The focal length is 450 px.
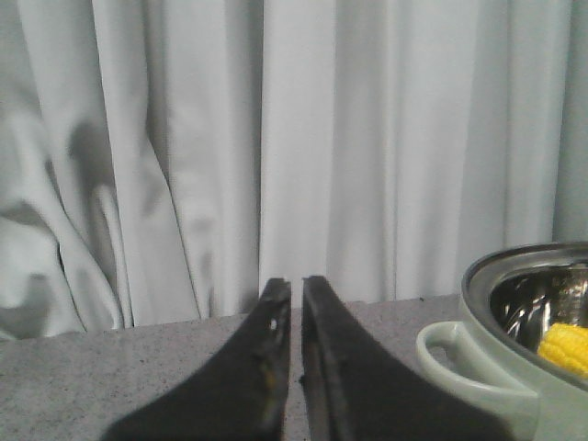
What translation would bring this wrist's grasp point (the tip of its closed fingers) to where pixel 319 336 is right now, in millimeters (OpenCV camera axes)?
(5, -9, -35)

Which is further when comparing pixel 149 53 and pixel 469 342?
pixel 149 53

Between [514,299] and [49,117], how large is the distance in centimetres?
48.4

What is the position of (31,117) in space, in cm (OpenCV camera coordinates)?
(-29.9, -9.6, 51.9)

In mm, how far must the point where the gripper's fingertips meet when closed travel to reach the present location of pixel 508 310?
279

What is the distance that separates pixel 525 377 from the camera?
21.4cm

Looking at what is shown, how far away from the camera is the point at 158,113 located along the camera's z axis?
1.738ft

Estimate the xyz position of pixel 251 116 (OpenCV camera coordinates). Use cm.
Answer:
(-5.1, -10.1, 53.1)

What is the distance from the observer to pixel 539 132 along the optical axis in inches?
23.17

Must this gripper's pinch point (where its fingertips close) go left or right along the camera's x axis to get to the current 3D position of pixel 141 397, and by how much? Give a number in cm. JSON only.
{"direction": "left", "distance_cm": 13.9}

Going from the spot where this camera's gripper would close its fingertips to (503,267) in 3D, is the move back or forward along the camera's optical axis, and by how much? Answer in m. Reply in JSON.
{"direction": "forward", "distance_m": 0.228}

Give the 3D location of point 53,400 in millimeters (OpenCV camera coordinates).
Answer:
(-219, 180, 415)

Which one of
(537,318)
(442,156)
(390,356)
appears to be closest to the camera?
(390,356)

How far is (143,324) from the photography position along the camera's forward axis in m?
0.55

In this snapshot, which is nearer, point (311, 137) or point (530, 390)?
point (530, 390)

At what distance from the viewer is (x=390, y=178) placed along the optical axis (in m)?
0.59

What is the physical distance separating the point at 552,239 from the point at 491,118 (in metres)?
0.24

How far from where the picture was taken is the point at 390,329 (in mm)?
529

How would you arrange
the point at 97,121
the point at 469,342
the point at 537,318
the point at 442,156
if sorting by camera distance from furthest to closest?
1. the point at 442,156
2. the point at 97,121
3. the point at 537,318
4. the point at 469,342

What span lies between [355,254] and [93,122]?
13.82 inches

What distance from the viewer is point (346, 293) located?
604mm

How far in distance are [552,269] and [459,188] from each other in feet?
0.73

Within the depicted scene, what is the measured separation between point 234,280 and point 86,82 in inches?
11.07

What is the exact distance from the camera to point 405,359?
0.47 meters

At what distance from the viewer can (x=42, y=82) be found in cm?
48.2

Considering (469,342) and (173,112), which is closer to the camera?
(469,342)

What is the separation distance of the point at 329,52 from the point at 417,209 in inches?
8.82
